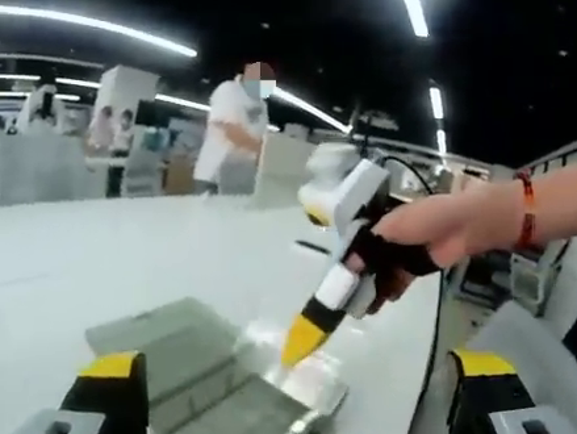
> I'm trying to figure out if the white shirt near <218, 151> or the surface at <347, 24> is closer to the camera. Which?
the white shirt near <218, 151>
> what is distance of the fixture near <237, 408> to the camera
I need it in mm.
Somewhere near 232 mm.
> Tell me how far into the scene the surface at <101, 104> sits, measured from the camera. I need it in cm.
Roughly 362.9 cm.
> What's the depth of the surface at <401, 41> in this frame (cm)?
The surface at <401, 41> sits about 271.2 cm away.
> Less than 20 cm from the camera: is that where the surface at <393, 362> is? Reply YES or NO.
NO
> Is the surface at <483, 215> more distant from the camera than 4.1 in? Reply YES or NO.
YES
